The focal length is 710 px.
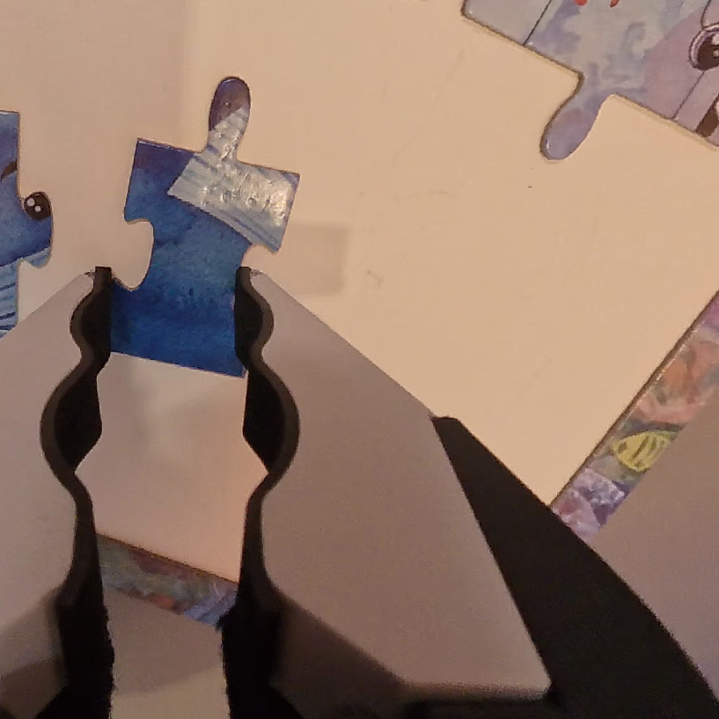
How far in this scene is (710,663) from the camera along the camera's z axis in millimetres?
233

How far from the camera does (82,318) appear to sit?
0.107m

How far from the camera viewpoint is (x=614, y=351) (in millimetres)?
182

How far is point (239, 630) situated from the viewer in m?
0.191

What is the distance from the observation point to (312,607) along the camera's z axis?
0.071 metres

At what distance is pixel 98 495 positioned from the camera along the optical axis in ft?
0.546
